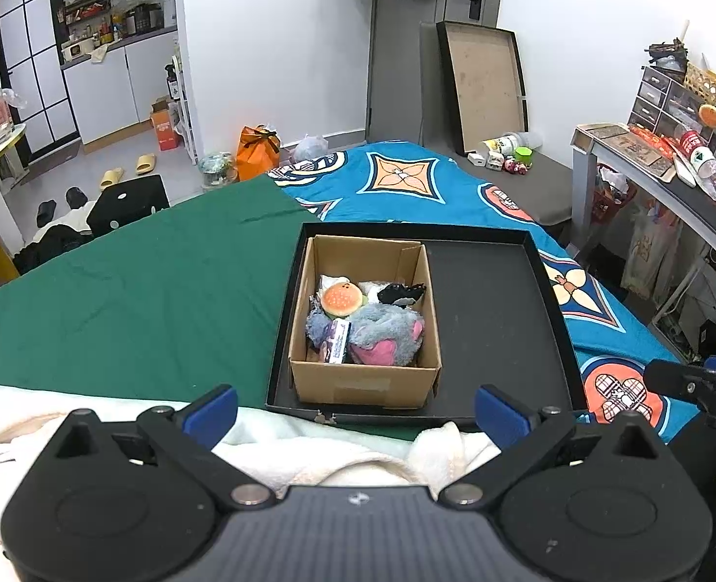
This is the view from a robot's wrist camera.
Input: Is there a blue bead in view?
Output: No
Input: I want to know how far the spot at pixel x=617, y=532 is from the camera. Answer in mm. Digits only.
Output: 39
Input: Need to know the nearer one: the spot at pixel x=417, y=63 or the open brown cardboard box. (Use n/a if it's out of view.)
Output: open brown cardboard box
Input: Where in the image can you see a shallow black tray? (Use n/a if it's out of view.)
Output: x=498, y=317
Input: What's the camera depth reading for the spot at pixel x=413, y=187? Answer in mm. Digits only.
Output: 720
Input: Give a pixel on the fluffy grey-and-pink plush, and its distance along the optical axis in mm. (Use n/a if it's out of view.)
Output: x=385, y=334, 371 mm
